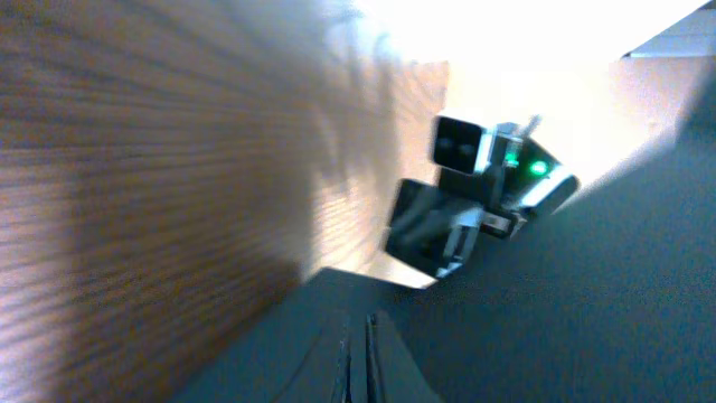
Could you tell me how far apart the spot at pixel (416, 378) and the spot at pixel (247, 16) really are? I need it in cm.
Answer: 20cm
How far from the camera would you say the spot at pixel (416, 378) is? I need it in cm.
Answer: 6cm
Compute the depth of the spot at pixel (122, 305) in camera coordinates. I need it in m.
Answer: 0.14m
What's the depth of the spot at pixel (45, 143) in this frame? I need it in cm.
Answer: 11cm
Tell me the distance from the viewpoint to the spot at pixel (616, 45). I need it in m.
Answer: 0.68m
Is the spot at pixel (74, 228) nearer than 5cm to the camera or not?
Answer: No
